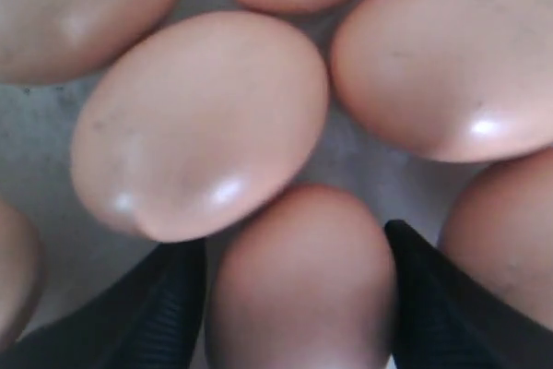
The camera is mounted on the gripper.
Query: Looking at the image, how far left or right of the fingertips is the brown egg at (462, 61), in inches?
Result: right by 1.2 inches
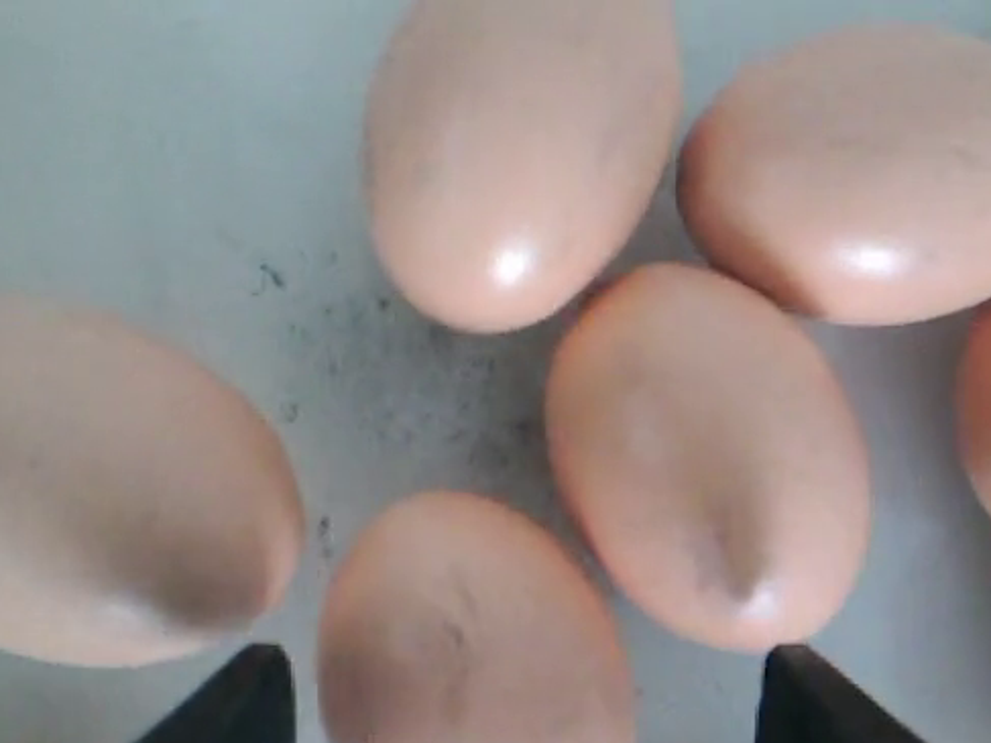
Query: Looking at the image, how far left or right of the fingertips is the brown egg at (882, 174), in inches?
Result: right by 1.8 inches
